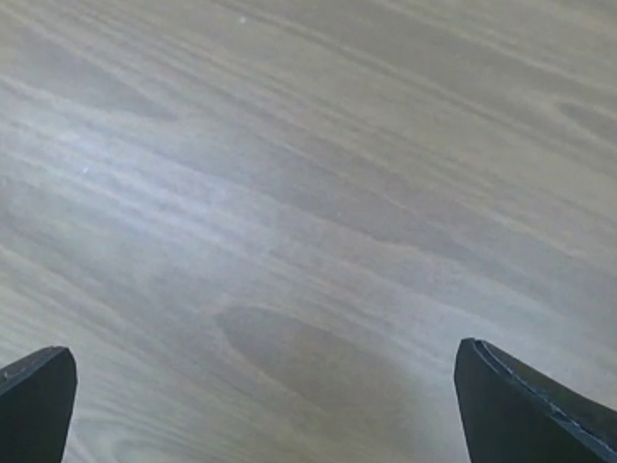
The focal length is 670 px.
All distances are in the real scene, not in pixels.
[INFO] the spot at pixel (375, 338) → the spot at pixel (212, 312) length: 3 inches
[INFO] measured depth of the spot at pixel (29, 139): 12 inches
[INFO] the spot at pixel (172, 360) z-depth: 11 inches
